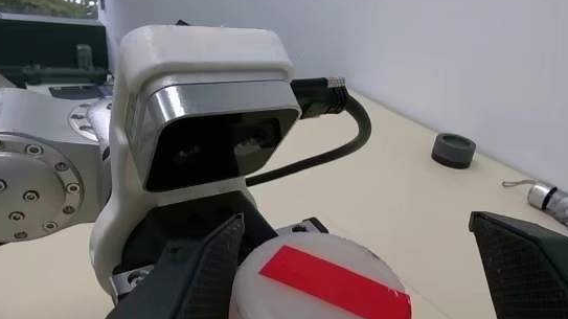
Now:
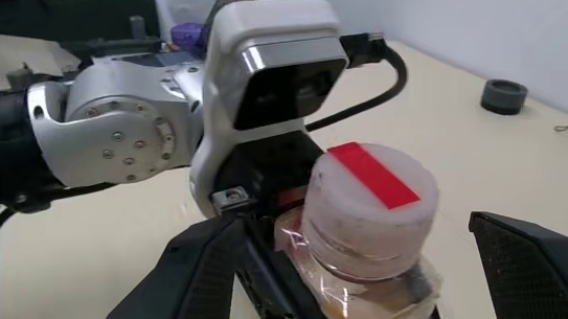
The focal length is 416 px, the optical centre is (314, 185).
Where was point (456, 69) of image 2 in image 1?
[407, 120]
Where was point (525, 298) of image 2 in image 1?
on the gripper
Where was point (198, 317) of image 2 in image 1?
on the gripper
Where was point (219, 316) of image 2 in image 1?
on the gripper
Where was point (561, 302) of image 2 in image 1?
on the gripper
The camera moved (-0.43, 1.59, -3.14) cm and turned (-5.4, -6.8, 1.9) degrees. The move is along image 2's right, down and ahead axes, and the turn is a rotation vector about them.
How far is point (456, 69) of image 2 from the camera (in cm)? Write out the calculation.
Match in image 1: (407, 120)
Lens distortion: small
Without the rotation = (407, 120) rotated by (5.4, 6.8, -1.9) degrees = (460, 72)
Shift in x = 460 − 456 = 4 px, too small to triangulate
Depth by eye ≈ 80.8 cm
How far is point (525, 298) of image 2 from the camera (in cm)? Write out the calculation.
Match in image 1: it moves with the camera, so can't triangulate
Depth by eye ≈ 7.9 cm
